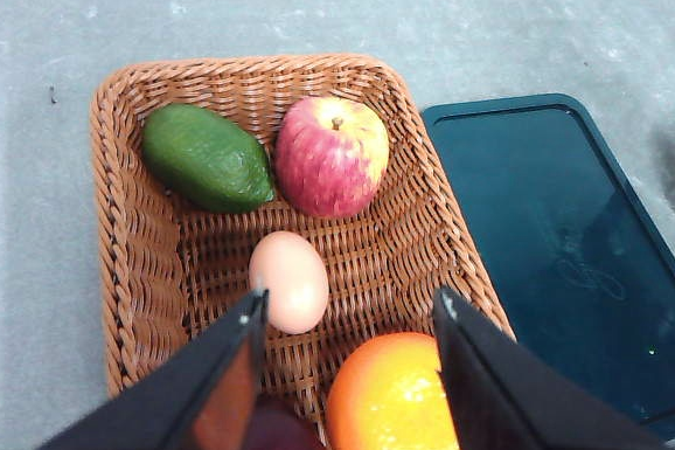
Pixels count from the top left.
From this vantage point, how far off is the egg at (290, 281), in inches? About 11.3 inches from the camera.
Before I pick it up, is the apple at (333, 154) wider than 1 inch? Yes.
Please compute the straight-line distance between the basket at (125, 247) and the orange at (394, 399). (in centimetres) Around 15.0 centimetres.
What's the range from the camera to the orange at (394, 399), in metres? Its depth is about 0.247 metres.
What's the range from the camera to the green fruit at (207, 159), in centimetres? Looks like 30.3 centimetres.
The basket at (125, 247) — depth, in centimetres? I'd say 26.5 centimetres.
